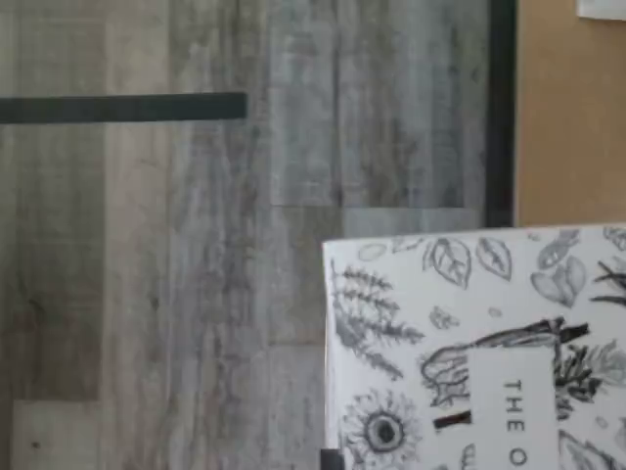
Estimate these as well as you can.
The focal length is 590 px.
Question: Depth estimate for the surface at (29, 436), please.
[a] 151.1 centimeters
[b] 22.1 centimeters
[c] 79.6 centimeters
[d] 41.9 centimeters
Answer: d

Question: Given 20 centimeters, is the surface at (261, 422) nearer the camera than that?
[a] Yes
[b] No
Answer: b

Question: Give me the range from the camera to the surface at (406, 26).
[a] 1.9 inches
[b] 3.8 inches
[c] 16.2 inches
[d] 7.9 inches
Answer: c

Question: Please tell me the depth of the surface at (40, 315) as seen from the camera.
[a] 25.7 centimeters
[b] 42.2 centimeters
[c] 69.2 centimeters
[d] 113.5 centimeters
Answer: b

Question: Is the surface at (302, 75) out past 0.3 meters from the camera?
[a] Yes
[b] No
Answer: a

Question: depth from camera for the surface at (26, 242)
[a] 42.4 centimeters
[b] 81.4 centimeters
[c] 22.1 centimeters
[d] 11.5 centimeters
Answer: a

